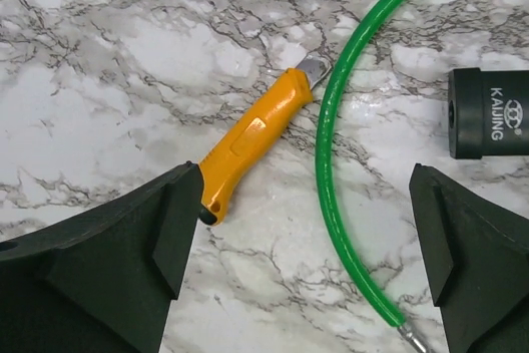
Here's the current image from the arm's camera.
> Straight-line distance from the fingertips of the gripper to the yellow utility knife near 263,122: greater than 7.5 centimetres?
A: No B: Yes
B
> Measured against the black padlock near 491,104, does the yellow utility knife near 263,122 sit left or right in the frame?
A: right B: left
B
